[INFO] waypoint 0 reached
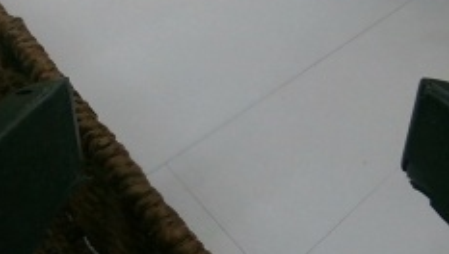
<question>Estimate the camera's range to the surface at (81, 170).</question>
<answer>10.9 cm</answer>
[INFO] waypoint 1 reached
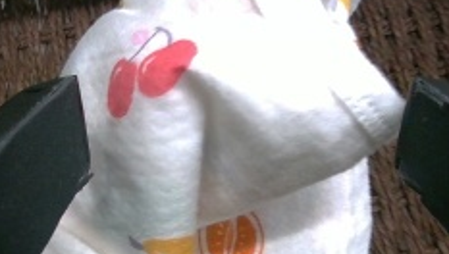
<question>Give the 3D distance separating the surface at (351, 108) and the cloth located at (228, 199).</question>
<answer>4.2 cm</answer>
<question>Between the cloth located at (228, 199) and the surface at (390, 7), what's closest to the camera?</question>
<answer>the cloth located at (228, 199)</answer>
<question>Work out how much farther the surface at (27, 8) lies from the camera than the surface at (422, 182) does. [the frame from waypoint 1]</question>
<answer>10.1 cm</answer>
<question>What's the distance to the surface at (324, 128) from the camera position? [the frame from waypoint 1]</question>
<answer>9.8 cm</answer>
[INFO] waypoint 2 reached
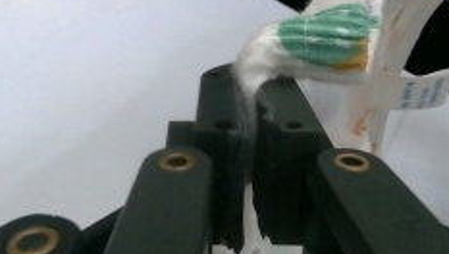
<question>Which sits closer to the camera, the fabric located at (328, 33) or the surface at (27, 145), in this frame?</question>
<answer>the fabric located at (328, 33)</answer>
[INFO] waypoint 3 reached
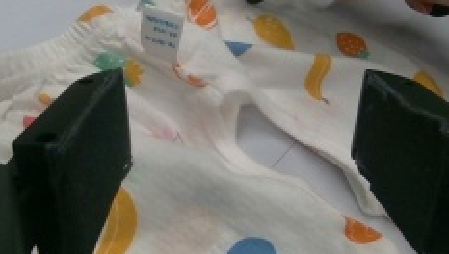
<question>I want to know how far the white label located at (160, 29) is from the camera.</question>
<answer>22.9 cm</answer>
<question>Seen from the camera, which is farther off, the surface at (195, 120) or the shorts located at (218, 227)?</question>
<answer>the surface at (195, 120)</answer>
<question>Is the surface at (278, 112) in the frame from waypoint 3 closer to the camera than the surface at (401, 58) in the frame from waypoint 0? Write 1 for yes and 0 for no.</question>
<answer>1</answer>
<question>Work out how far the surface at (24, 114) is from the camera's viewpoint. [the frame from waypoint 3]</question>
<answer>21.1 cm</answer>
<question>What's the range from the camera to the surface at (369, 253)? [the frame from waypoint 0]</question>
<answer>22.9 cm</answer>
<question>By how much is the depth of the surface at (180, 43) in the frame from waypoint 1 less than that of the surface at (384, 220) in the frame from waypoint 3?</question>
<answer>11.9 cm</answer>
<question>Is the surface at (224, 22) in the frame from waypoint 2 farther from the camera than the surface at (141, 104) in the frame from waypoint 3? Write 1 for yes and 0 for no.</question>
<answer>1</answer>
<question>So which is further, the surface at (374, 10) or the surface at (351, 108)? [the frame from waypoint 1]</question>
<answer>the surface at (374, 10)</answer>
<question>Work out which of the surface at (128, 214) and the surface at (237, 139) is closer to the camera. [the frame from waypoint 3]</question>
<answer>the surface at (128, 214)</answer>
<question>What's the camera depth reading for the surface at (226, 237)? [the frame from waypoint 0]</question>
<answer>22.5 cm</answer>
